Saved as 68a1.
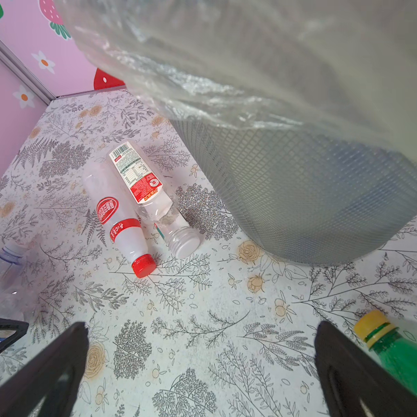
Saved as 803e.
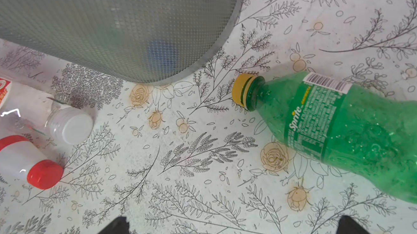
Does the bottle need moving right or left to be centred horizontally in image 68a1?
Right.
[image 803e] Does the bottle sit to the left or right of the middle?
Right.
